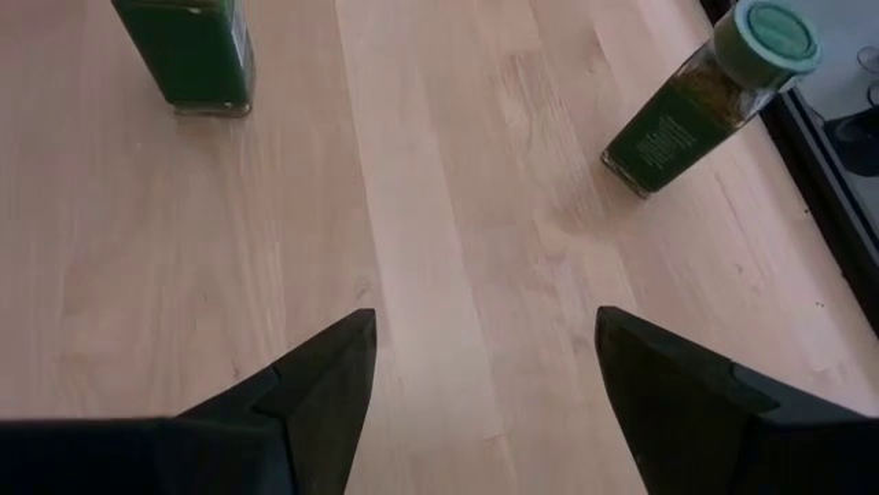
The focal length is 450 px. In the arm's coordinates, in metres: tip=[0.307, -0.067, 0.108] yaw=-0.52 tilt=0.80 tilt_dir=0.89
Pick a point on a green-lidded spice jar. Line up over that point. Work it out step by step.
Green-lidded spice jar: at (758, 55)
Going straight down, the gripper lands at: (424, 388)
Error right in the picture ≈ 0.125 m
Error up in the picture ≈ 0.124 m
Picture right, in the arm's axes = (cos(yaw), sin(yaw)) = (cos(-0.52), sin(-0.52)) = (0.868, -0.497)
Picture up, in the arm's axes = (-sin(yaw), cos(yaw)) = (0.497, 0.868)
Move = error right · picture right + error up · picture up = 0.125 · (0.868, -0.497) + 0.124 · (0.497, 0.868) = (0.170, 0.046) m
Goal = tip + move = (0.307, -0.067) + (0.170, 0.046) = (0.477, -0.021) m
Length of the move = √(0.170² + 0.046²) = 0.176 m
Lined up to begin with (within 0.02 m)? 0.176 ≥ 0.02, so no
